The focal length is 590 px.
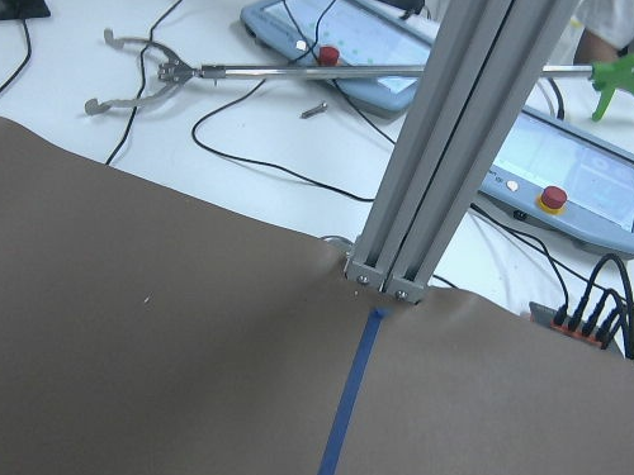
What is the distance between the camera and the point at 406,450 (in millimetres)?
397

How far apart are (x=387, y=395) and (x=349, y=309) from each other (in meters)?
0.075

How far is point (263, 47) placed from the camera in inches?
34.80

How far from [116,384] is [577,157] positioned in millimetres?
679

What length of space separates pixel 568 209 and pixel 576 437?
367 mm

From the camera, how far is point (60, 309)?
41.9 cm

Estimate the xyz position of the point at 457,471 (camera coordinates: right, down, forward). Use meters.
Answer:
(0.094, 0.157, 0.393)

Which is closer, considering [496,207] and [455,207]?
[455,207]

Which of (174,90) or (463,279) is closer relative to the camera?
(463,279)

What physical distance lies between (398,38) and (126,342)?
2.278ft

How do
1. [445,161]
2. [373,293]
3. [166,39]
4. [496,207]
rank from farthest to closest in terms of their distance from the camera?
[166,39], [496,207], [373,293], [445,161]

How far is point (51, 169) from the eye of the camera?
50.2cm

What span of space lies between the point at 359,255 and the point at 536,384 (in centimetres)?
17.0

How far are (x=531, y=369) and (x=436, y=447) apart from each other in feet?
0.370

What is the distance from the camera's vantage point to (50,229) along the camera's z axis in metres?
0.461

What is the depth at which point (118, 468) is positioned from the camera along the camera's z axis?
0.357 metres

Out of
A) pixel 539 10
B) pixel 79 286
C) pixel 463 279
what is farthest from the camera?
pixel 463 279

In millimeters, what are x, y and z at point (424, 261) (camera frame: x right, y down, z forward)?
(81, 18, 443)

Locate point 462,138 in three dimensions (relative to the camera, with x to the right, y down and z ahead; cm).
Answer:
(9.0, -6.2, 36.1)

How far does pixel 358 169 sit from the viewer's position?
74.7cm

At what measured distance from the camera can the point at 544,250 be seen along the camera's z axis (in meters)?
0.697

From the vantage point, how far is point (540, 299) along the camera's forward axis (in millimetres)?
656

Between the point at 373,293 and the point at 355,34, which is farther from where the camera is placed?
the point at 355,34
